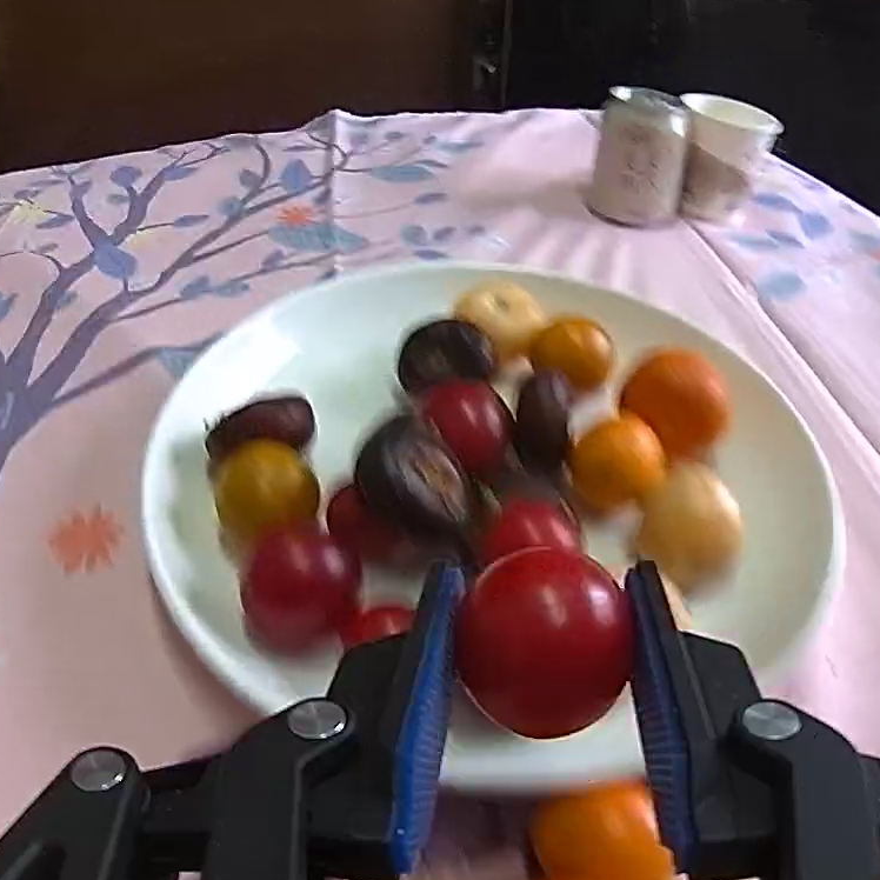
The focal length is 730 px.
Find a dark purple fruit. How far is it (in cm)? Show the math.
Position in the image: (442, 351)
Edge pixels: (397, 363), (492, 344)
Span in pixels = sqrt((492 - 397)**2 + (363 - 344)**2) = 97 px
True span ~ 4.1 cm
Depth = focal length * true span / span in pixels = 730 * 4.1 / 97 = 30.9 cm
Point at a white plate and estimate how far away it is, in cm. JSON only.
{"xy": [325, 340], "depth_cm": 31.9}
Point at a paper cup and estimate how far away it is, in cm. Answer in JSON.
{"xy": [730, 133], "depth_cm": 47.8}
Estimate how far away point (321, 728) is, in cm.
7.6
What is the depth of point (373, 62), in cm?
108.4
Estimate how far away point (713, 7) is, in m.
1.15
